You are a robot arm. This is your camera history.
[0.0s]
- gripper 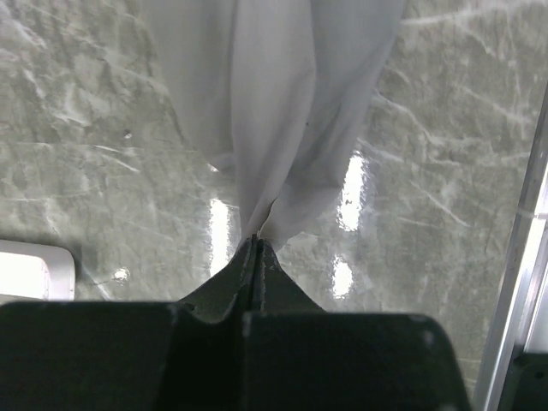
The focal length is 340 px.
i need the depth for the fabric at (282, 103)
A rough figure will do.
Somewhere near 0.20 m.
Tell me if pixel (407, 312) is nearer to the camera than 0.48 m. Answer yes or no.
yes
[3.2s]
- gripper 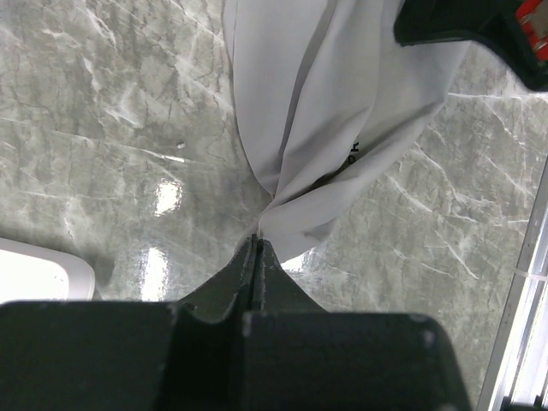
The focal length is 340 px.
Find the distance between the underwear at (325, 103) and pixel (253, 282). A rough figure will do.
Around 0.14 m.
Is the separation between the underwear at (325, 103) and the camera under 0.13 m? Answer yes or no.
no
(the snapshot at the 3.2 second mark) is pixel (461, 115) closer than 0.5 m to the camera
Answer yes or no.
yes
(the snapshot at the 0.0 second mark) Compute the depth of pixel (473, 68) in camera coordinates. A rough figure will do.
I'd estimate 0.20 m.
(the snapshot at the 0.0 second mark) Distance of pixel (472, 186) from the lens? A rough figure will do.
Somewhere near 0.22 m.
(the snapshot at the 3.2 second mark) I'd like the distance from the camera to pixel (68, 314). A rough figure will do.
0.03 m from the camera.
